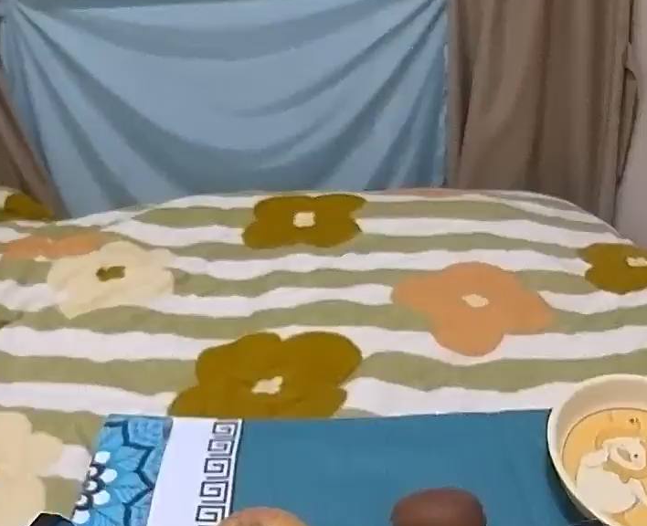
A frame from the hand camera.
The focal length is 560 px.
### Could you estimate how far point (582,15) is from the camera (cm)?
approximately 134.8 cm

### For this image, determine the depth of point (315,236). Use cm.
approximately 122.5 cm

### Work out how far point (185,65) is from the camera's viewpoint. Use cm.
approximately 152.3 cm

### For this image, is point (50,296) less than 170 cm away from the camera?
yes

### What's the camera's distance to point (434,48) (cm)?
approximately 155.8 cm

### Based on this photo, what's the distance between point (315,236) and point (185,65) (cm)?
approximately 70.5 cm

